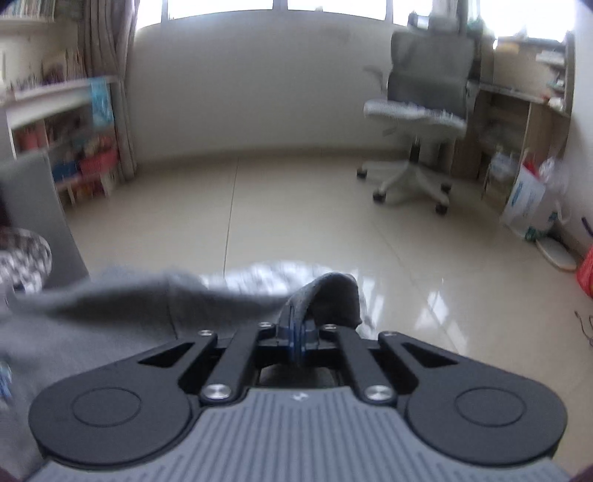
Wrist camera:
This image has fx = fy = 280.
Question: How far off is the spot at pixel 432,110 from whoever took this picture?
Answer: Close to 118 cm.

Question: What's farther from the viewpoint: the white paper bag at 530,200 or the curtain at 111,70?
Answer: The more distant is the curtain.

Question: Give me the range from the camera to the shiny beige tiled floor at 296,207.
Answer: Roughly 123 cm from the viewpoint.

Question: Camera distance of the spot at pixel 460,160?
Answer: Roughly 161 cm.

